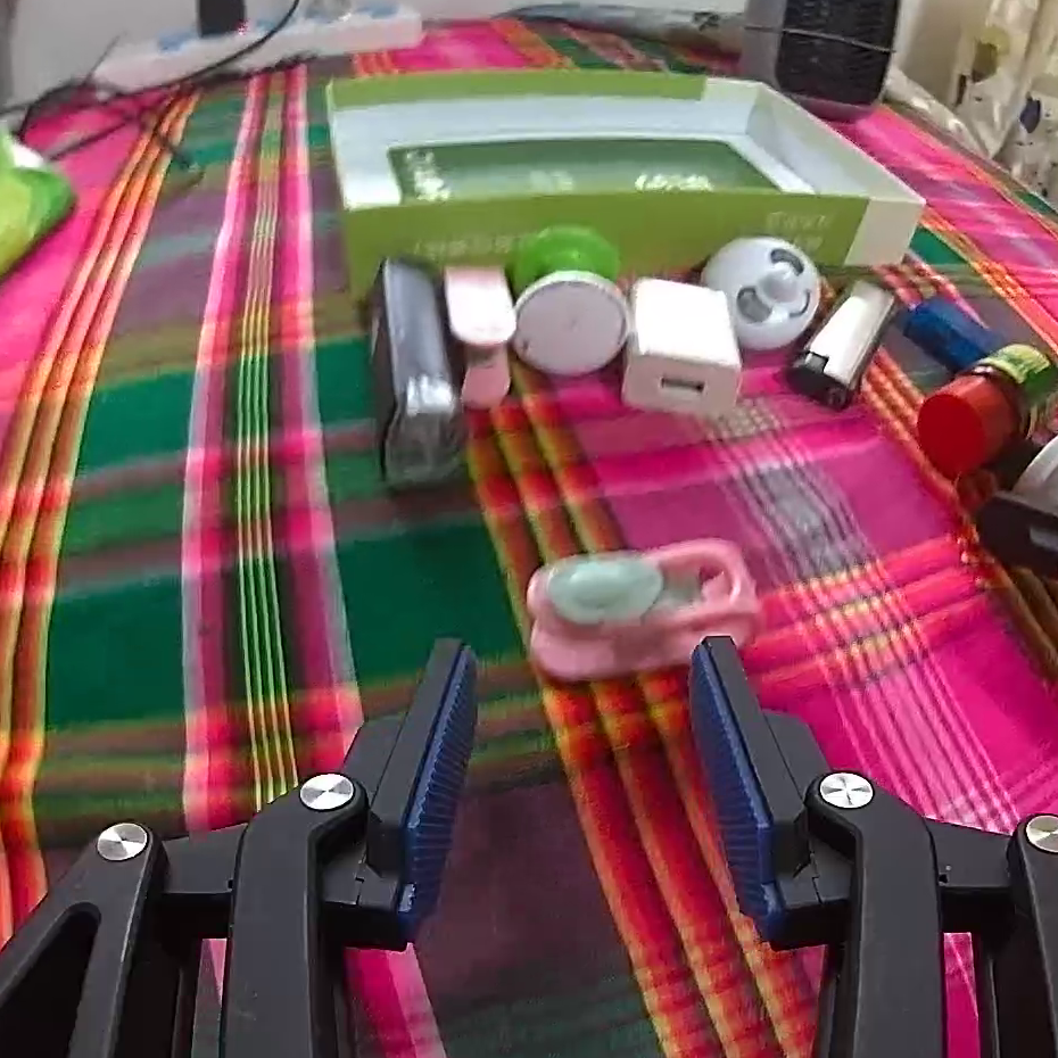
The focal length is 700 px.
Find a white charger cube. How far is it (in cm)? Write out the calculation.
Location: (684, 341)
Endpoints: (629, 342), (738, 353)
Apparent size = √((738 − 629)² + (353 − 342)²) = 110 px
Physical size ≈ 3.1 cm
Depth = focal length × physical size ÷ apparent size = 700 × 3.1 ÷ 110 = 19.7 cm
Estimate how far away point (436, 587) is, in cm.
15.4
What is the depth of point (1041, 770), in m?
0.134
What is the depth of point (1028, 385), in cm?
19.0
